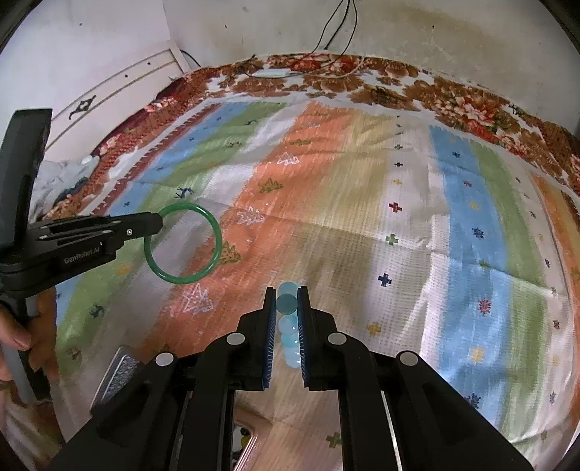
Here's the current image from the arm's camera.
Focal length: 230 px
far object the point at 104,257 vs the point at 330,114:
point at 330,114
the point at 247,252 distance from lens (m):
0.283
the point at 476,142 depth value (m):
0.416
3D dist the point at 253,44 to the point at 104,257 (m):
1.096
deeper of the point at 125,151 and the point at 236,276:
point at 125,151
